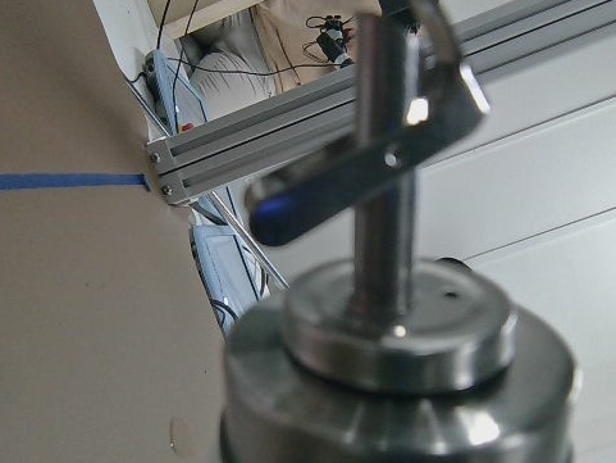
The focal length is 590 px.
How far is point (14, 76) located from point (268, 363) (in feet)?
1.092

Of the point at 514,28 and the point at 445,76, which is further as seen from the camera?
the point at 514,28

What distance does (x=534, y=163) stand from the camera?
2.384 m

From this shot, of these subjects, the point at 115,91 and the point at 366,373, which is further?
the point at 115,91

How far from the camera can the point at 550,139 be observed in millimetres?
2366

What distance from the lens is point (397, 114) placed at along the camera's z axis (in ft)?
0.508

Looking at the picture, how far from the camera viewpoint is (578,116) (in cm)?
234.4

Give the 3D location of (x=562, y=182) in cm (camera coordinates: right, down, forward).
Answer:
(102.5, -19.5, 238.2)

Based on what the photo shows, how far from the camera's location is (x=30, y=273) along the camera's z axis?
341 mm

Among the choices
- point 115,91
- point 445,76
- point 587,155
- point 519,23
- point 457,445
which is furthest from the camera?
point 587,155

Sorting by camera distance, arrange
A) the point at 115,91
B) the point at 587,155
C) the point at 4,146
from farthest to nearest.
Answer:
the point at 587,155 > the point at 115,91 > the point at 4,146

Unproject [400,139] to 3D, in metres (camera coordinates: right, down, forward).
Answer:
(0.024, -0.024, 0.156)

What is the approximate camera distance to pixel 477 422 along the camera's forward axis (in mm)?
143

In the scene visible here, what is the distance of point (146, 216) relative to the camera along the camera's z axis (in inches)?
20.93

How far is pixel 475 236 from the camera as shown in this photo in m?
2.444

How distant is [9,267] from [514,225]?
2.327 meters

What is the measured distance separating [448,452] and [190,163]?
1.546 ft

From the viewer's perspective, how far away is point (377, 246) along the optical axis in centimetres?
16.3

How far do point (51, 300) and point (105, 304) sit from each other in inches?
2.38

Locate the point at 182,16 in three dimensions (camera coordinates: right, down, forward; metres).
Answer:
(-0.248, -0.425, 1.186)

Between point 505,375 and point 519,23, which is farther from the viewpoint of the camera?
point 519,23

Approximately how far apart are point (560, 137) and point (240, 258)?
1769 millimetres

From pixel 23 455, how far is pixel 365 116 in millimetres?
243
